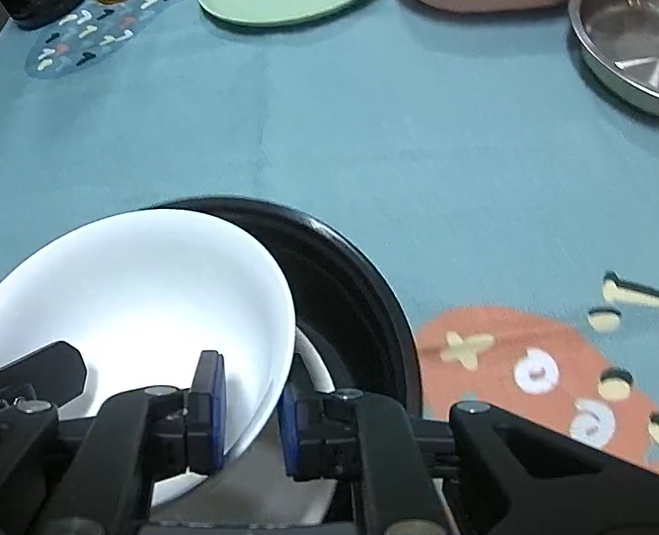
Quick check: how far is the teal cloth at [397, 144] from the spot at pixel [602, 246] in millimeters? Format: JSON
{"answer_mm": 110}
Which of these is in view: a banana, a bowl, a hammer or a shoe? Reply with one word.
Bowl
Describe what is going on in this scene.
A black gripper is at the rim of a white bowl, which is tilted over a round black container. They are on a blue-green cloth with colorful printed shapes. Parts of a green item, a pinkish item and a shiny metal dish show along the far edge.
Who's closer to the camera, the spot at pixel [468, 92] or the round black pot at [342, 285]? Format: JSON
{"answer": "round black pot at [342, 285]"}
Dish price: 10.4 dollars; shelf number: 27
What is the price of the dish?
The dish costs 10.4 dollars.
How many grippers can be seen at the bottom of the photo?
One gripper
